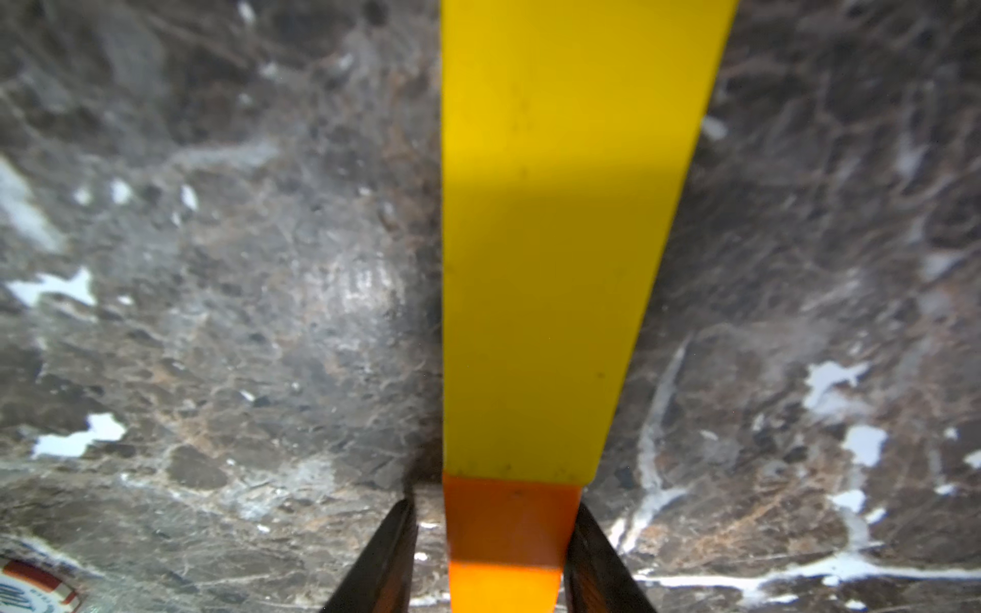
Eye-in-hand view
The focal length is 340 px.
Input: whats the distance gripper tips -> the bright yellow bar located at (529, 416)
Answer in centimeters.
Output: About 4.9 centimeters from the bright yellow bar located at (529, 416).
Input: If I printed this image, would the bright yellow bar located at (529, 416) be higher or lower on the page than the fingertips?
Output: In the image, the bright yellow bar located at (529, 416) appears higher than the fingertips.
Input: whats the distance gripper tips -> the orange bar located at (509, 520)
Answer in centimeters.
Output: About 2.2 centimeters from the orange bar located at (509, 520).
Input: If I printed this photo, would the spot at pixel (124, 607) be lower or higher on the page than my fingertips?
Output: The spot at pixel (124, 607) is lower in the photo.
